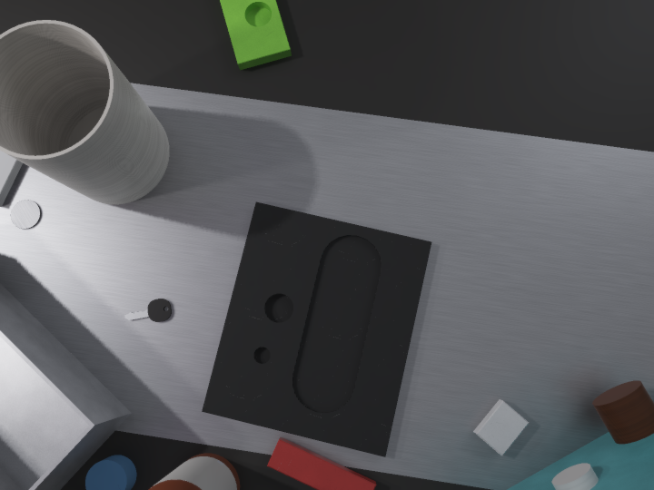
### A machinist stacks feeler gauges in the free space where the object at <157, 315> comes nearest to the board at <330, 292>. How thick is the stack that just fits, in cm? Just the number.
4.5

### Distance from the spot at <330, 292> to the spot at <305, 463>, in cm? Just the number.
13.2

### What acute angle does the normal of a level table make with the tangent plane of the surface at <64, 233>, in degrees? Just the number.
90

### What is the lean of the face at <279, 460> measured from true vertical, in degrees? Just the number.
90

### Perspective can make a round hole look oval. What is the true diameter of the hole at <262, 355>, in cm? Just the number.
1.3

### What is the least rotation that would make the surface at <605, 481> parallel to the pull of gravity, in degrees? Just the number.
0

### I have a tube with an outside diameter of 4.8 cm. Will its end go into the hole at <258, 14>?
No.

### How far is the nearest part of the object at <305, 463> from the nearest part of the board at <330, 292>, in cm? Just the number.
0.5

